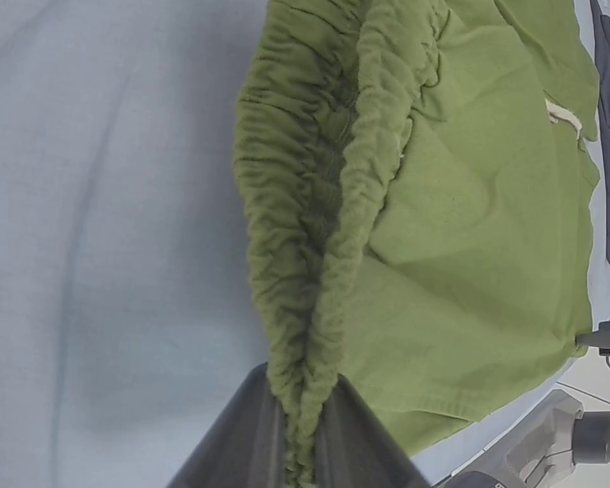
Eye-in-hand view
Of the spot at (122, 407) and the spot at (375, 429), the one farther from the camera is the spot at (122, 407).
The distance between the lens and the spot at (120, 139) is 7.9 cm.
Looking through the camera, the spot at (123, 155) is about 8.0 cm away.
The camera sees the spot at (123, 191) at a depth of 8.2 cm.
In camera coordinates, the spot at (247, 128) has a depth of 8.2 cm.
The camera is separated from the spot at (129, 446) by 9.3 cm.
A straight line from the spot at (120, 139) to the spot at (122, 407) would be 8.0 cm long.
